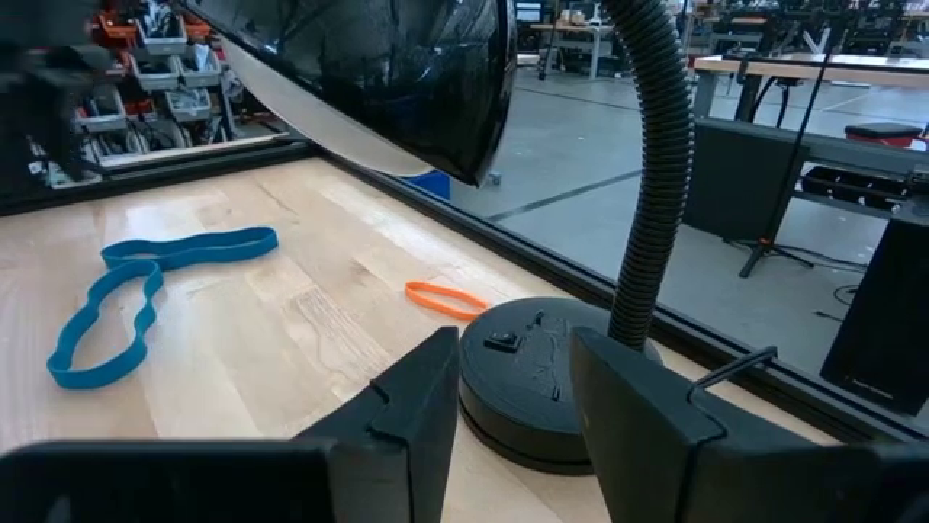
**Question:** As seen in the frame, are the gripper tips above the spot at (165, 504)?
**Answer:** Yes

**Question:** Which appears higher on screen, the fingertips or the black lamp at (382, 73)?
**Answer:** The black lamp at (382, 73)

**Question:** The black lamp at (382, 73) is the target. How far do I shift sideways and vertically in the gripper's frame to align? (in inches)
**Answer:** Left: 1.5 inches, up: 2.4 inches

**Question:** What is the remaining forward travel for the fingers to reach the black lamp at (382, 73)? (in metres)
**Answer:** ~0.068 metres

